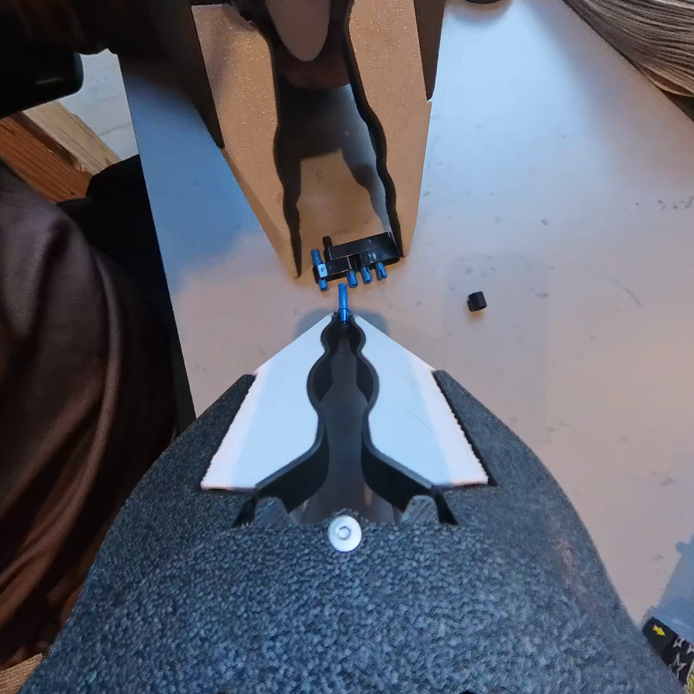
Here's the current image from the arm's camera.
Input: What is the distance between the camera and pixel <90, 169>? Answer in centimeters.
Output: 69.9 cm.
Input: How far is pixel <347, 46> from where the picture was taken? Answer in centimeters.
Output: 10.8 cm.
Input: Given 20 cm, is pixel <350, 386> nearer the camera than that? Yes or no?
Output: Yes.
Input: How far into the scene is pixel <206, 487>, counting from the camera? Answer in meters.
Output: 0.063 m.
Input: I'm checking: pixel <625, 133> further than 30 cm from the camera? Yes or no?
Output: No.
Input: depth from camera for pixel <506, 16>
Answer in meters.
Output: 0.191 m.
